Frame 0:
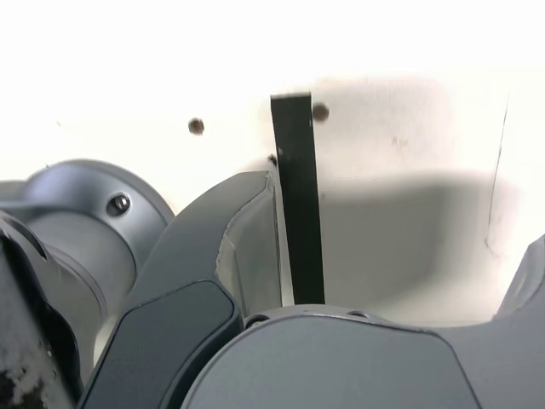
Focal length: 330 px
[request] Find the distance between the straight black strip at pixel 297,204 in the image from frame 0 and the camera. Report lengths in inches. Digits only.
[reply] 7.4
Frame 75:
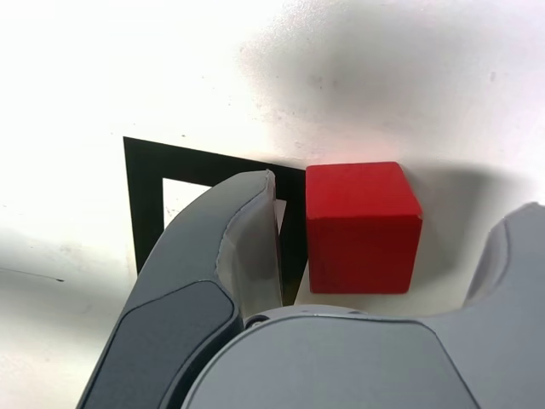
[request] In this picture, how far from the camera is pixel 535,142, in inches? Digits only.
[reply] 5.3
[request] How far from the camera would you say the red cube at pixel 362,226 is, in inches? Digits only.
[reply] 4.3
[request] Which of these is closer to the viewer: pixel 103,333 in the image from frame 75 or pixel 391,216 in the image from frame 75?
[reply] pixel 391,216 in the image from frame 75
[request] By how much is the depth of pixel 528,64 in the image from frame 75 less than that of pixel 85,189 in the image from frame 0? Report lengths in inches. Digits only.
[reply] 2.3
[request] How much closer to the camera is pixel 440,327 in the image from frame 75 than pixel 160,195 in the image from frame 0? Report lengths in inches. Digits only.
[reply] 5.3
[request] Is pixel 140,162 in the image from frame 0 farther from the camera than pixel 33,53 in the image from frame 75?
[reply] Yes.
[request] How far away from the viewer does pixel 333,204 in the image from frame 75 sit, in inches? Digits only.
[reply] 4.6
